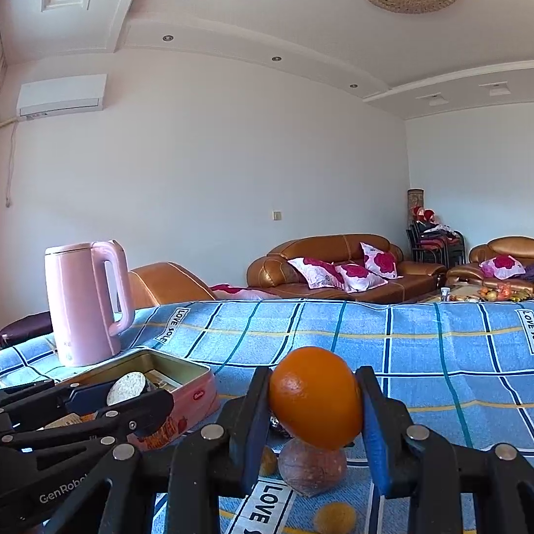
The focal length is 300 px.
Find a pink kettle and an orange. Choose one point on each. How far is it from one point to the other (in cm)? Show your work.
Pink kettle: pixel (86, 329), depth ≈ 41.4 cm
Orange: pixel (314, 391), depth ≈ 9.7 cm
Difference in the image plane ≈ 39.4 cm
Depth difference = 41.4 - 9.7 = 31.7 cm
Straight-line distance = √(difference in the image plane² + depth difference²) = √(39.4² + 31.7²) = 50.6 cm
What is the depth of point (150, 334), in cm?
51.8
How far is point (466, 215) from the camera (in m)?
3.75
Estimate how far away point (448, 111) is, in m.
3.56
